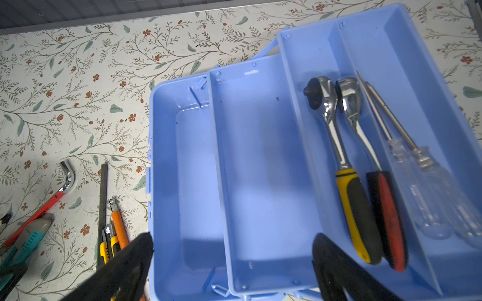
**closest to fingertips? the red handle @ 56,198 / the yellow handle @ 357,208
[a] the yellow handle
[b] the red handle**
[a]

